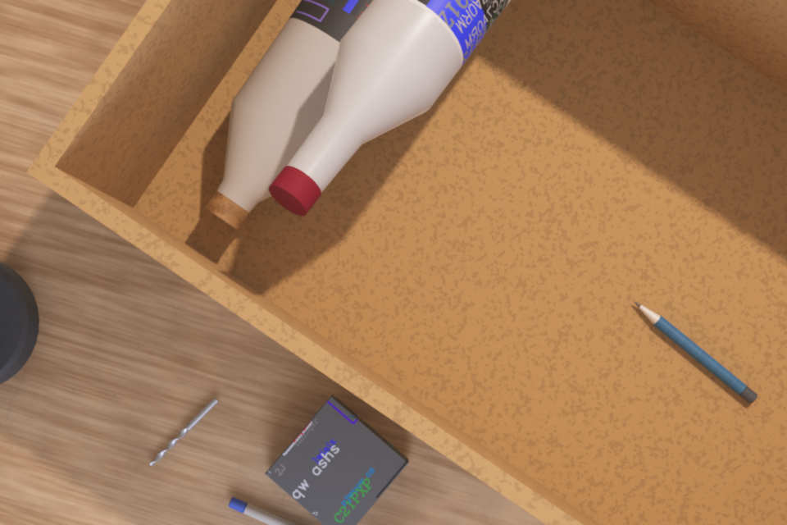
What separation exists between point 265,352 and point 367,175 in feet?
0.538

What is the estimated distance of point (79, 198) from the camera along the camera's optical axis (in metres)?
0.704

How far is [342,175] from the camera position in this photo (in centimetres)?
92.4

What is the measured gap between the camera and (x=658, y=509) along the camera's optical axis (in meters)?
0.906

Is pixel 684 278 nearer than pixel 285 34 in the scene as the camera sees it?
No

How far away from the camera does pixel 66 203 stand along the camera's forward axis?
925mm

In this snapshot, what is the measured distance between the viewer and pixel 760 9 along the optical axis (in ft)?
2.717

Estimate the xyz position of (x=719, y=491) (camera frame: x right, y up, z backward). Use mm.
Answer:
(259, -182, -907)

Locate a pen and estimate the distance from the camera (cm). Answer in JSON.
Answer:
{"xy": [699, 355], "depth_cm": 90.5}

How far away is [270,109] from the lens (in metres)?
0.840

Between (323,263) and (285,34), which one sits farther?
(323,263)

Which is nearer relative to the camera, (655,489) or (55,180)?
(55,180)

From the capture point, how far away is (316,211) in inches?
36.30

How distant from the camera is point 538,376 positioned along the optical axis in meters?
0.913

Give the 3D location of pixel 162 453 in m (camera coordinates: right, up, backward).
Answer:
(-0.183, -0.151, -0.907)

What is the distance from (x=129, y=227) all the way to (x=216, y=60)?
226 millimetres

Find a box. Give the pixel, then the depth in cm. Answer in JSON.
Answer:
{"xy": [337, 465], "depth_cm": 88.2}

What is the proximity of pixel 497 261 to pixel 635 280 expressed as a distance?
4.42 inches

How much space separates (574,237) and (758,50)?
0.203 m
